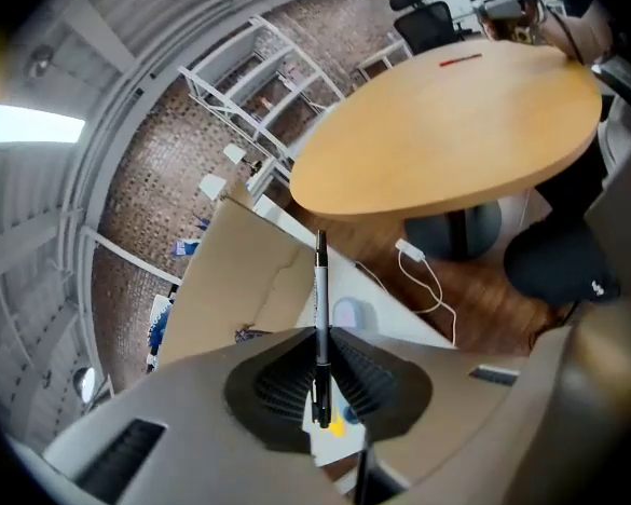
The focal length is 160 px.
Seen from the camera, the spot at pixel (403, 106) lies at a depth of 274 mm.
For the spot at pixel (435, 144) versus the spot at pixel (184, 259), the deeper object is the spot at pixel (184, 259).
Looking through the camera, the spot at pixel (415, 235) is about 920 mm away.
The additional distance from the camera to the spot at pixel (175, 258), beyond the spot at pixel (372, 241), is 704 mm.
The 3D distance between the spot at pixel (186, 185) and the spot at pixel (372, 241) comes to 2155 mm.
